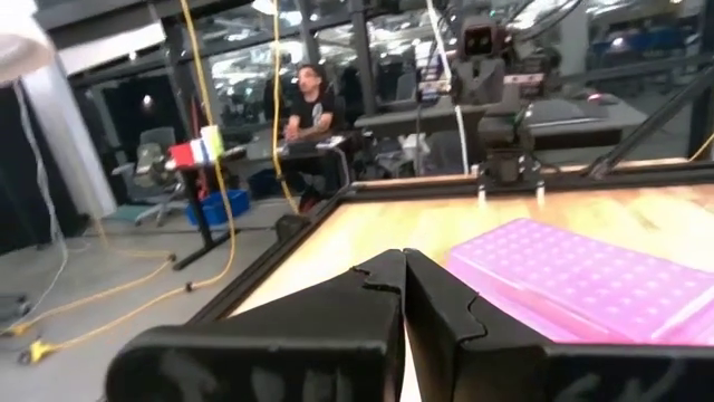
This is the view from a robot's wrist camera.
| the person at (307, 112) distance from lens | 2629mm |
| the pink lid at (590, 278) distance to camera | 310mm |
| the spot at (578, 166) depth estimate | 743mm |
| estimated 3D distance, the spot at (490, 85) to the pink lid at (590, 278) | 294mm |
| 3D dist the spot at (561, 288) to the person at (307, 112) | 2503mm |
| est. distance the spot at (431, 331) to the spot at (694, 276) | 336mm |
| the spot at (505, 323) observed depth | 65mm |
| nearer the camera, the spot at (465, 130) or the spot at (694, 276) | The spot at (694, 276) |
